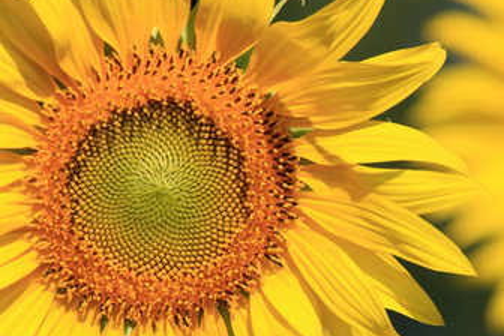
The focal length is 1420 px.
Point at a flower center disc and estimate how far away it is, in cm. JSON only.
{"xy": [162, 186], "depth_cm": 51.9}
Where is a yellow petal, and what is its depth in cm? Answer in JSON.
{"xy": [398, 185], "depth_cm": 51.7}
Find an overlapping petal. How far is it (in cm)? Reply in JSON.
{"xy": [356, 87], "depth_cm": 49.9}
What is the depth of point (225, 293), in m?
0.54
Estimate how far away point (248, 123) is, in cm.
51.3
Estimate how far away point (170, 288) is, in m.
0.53
